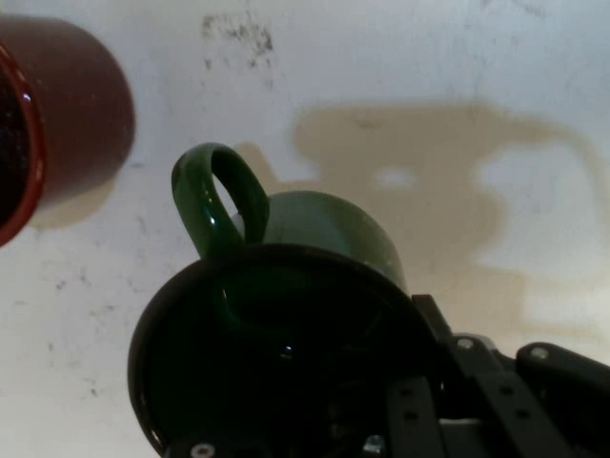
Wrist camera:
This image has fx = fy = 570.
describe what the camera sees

A top-down view of a dark green mug at a black gripper, with a reddish-brown cup off to the left on a scuffed white surface and shadows cast to the right.

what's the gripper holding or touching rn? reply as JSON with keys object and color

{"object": "mug", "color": "green"}

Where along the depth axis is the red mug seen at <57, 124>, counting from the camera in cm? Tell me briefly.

The camera sees the red mug seen at <57, 124> at a depth of 22.6 cm.

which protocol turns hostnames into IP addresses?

DNS

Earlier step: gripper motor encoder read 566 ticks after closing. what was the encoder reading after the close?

566 ticks

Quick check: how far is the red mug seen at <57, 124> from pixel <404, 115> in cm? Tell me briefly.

Measured point to point, the red mug seen at <57, 124> and pixel <404, 115> are 14.9 cm apart.

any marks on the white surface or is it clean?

It's not clean, there are dark scuffs and specks scattered across it.

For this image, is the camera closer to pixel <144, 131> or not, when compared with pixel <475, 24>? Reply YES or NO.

NO

